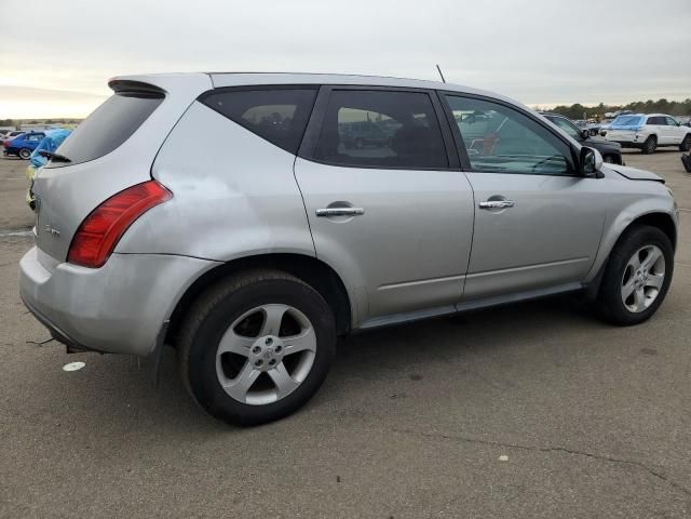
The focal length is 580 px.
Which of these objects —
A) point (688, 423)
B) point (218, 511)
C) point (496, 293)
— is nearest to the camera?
point (218, 511)

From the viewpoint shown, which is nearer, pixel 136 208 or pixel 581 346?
pixel 136 208

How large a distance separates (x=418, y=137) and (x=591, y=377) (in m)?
1.73

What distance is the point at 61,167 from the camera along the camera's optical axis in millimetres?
2869

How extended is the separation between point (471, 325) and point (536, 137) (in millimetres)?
1437

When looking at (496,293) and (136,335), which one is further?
(496,293)

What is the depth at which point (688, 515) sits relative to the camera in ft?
7.29

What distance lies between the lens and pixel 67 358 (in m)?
3.78

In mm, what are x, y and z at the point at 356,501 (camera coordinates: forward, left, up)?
(2346, -46, -977)

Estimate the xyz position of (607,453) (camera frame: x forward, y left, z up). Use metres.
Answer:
(2.63, -1.19, -0.88)

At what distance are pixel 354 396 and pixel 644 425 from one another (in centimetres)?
148

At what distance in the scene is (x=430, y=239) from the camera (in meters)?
3.21

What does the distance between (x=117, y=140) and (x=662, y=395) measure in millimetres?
3131

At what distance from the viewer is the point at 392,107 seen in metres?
3.27

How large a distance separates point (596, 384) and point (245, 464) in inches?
80.0

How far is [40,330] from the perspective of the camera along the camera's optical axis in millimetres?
4270

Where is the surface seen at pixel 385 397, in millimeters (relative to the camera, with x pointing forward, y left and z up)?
(3236, -226, -769)

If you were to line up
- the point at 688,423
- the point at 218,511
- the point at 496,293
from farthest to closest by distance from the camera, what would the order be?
the point at 496,293, the point at 688,423, the point at 218,511

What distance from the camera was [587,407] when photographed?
306 centimetres

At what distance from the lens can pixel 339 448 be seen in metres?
2.72

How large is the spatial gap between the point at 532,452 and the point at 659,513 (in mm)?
555

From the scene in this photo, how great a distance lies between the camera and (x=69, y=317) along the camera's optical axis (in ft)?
8.38

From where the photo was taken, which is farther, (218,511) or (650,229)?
(650,229)
